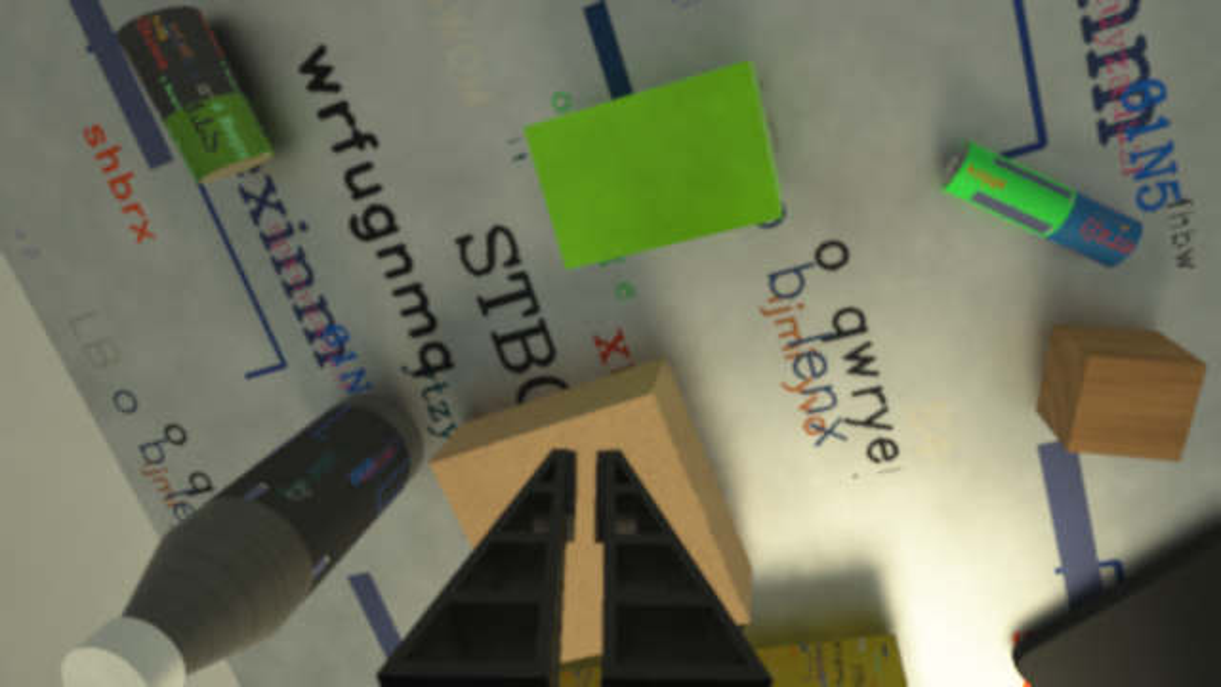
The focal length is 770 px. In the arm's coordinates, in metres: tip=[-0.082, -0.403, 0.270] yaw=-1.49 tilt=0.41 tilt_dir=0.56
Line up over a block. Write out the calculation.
Block: at (657, 166)
Where the gripper would land: (680, 266)
Gap right in the picture ≈ -0.003 m
Gap up in the picture ≈ 0.047 m
Picture right, in the arm's axes = (cos(yaw), sin(yaw)) = (cos(-1.49), sin(-1.49)) = (0.081, -0.997)
Picture up, in the arm's axes = (-sin(yaw), cos(yaw)) = (0.997, 0.081)
Move = gap right * picture right + gap up * picture up = -0.003 * (0.081, -0.997) + 0.047 * (0.997, 0.081) = (0.047, 0.007) m
Goal = tip + move = (-0.082, -0.403) + (0.047, 0.007) = (-0.035, -0.396) m
Length of the move = sqrt(0.047^2 + 0.007^2) = 0.048 m
Lined up before the move (within 0.02 m)? 0.048 >= 0.02, so no
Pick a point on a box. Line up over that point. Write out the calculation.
Box: at (586, 424)
Where the gripper would land: (680, 266)
Gap right in the picture ≈ -0.031 m
Gap up in the picture ≈ -0.056 m
Picture right, in the arm's axes = (cos(yaw), sin(yaw)) = (cos(-1.49), sin(-1.49)) = (0.081, -0.997)
Picture up, in the arm's axes = (-sin(yaw), cos(yaw)) = (0.997, 0.081)
Move = gap right * picture right + gap up * picture up = -0.031 * (0.081, -0.997) + (-0.056) * (0.997, 0.081) = (-0.058, 0.026) m
Goal = tip + move = (-0.082, -0.403) + (-0.058, 0.026) = (-0.140, -0.377) m
Length of the move = sqrt((-0.058)^2 + 0.026^2) = 0.064 m
Lined up before the move (within 0.02 m)? 0.064 >= 0.02, so no
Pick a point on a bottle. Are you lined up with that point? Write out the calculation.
Bottle: at (254, 548)
Where the gripper would land: (680, 266)
Gap right in the picture ≈ -0.127 m
Gap up in the picture ≈ -0.078 m
Picture right, in the arm's axes = (cos(yaw), sin(yaw)) = (cos(-1.49), sin(-1.49)) = (0.081, -0.997)
Picture up, in the arm's axes = (-sin(yaw), cos(yaw)) = (0.997, 0.081)
Move = gap right * picture right + gap up * picture up = -0.127 * (0.081, -0.997) + (-0.078) * (0.997, 0.081) = (-0.088, 0.120) m
Goal = tip + move = (-0.082, -0.403) + (-0.088, 0.120) = (-0.170, -0.283) m
Length of the move = sqrt((-0.088)^2 + 0.120^2) = 0.149 m
Lined up (within 0.02 m)? 0.149 >= 0.02, so no
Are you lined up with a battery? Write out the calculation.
Battery: at (1040, 205)
Where the gripper would land: (680, 266)
Gap right in the picture ≈ 0.123 m
Gap up in the picture ≈ 0.034 m
Picture right, in the arm's axes = (cos(yaw), sin(yaw)) = (cos(-1.49), sin(-1.49)) = (0.081, -0.997)
Picture up, in the arm's axes = (-sin(yaw), cos(yaw)) = (0.997, 0.081)
Move = gap right * picture right + gap up * picture up = 0.123 * (0.081, -0.997) + 0.034 * (0.997, 0.081) = (0.044, -0.120) m
Goal = tip + move = (-0.082, -0.403) + (0.044, -0.120) = (-0.038, -0.523) m
Length of the move = sqrt(0.044^2 + (-0.120)^2) = 0.128 m
Lined up (within 0.02 m)? 0.128 >= 0.02, so no
